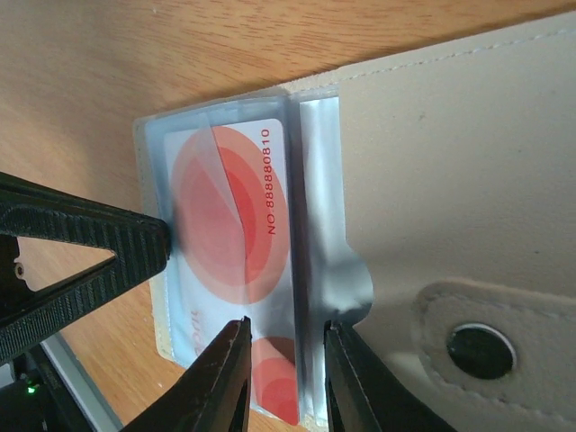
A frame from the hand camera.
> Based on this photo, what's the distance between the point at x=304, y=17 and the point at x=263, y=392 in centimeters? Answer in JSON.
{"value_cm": 10.6}
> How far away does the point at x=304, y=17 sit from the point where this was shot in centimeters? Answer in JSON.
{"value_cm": 8.9}
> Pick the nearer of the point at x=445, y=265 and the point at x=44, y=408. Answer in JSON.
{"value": "point at x=445, y=265"}
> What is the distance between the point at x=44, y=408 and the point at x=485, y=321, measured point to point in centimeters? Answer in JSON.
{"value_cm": 34.4}
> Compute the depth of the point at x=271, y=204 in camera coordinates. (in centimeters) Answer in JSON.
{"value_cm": 9.4}
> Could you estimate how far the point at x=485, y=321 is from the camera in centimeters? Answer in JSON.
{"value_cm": 6.8}
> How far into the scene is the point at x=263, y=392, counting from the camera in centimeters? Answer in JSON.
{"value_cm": 10.6}
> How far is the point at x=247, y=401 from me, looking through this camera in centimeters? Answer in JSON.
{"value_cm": 9.4}
